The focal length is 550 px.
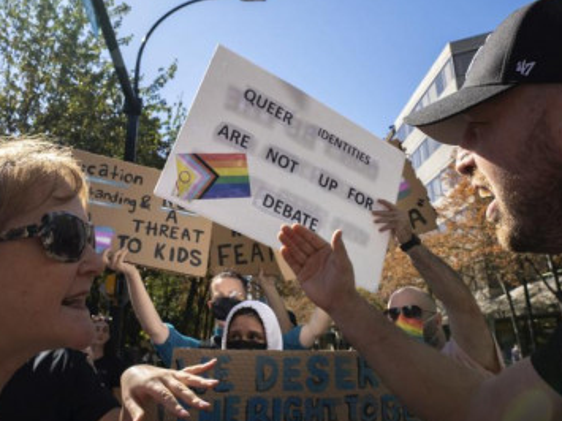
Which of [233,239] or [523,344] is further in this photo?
[523,344]

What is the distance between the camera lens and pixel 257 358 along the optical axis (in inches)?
131

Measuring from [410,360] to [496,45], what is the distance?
1123mm

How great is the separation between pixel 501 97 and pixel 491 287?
37196 millimetres

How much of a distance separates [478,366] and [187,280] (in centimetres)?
1874

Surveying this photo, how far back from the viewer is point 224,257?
577 cm

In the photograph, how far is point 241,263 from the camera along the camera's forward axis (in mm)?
5664

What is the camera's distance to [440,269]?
3256 millimetres

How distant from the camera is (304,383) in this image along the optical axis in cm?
329

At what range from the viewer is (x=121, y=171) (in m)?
5.51

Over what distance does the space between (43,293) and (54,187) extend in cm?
35

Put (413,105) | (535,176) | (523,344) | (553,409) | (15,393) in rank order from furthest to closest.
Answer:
1. (413,105)
2. (523,344)
3. (15,393)
4. (553,409)
5. (535,176)

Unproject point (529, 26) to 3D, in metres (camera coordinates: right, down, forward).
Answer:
(0.72, -0.54, 1.59)

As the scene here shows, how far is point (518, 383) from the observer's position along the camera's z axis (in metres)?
1.98

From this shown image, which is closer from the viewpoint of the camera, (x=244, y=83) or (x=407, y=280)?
(x=244, y=83)

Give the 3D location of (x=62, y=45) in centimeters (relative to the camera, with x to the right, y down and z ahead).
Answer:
(-582, -442, 1402)

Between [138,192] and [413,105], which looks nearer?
[138,192]

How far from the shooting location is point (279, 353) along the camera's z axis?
132 inches

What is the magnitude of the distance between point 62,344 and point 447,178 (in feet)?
111

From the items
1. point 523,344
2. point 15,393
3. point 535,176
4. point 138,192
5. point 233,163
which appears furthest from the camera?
point 523,344

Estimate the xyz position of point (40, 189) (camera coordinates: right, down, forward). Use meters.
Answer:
(-0.79, -0.07, 1.75)

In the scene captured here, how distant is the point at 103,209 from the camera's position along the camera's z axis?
5282 mm

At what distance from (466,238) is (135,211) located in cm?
2263
